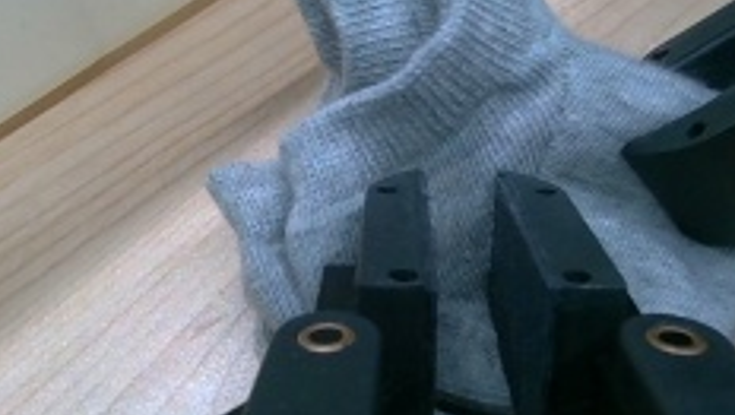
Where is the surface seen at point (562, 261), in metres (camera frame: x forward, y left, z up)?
(0.073, -0.021, -0.006)

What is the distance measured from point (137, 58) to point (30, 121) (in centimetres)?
2.7

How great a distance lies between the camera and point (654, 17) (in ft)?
0.507

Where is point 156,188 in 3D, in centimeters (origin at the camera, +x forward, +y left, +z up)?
(13.8, 4.2, 0.4)

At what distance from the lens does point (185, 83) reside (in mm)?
154

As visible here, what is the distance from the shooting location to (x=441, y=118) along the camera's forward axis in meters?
0.095

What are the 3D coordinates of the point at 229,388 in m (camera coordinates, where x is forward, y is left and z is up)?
(0.113, 0.022, -0.029)

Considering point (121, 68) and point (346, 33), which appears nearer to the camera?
point (346, 33)

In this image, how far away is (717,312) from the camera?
9.8 cm

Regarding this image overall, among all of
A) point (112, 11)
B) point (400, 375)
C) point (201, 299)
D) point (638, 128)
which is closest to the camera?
point (400, 375)

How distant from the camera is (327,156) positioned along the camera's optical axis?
0.319 feet

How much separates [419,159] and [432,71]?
1.3 cm

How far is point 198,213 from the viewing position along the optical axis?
13.4 cm

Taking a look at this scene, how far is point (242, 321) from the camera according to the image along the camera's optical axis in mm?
120

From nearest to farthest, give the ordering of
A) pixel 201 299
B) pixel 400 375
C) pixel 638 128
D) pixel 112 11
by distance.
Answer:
1. pixel 400 375
2. pixel 638 128
3. pixel 201 299
4. pixel 112 11

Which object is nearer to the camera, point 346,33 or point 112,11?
point 346,33

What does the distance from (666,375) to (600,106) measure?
0.046 m

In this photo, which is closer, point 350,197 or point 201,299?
point 350,197

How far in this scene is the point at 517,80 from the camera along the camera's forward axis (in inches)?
3.67

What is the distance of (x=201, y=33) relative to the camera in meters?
0.163

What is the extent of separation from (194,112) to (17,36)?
37 millimetres

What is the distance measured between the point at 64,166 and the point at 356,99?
78mm
